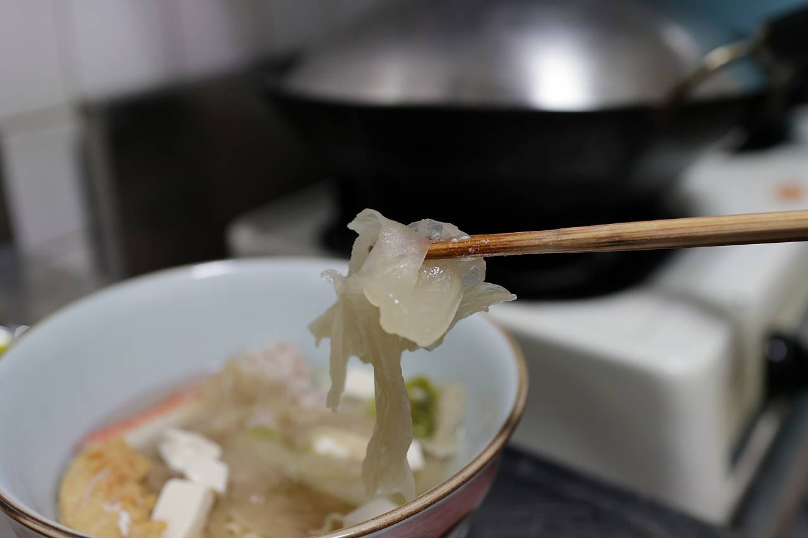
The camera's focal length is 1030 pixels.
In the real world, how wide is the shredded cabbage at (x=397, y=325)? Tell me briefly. The shredded cabbage at (x=397, y=325): about 1.7 inches.
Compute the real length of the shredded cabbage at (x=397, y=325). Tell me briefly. close to 2.4 inches
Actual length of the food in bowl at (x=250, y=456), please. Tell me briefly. Probably 4.2 inches.
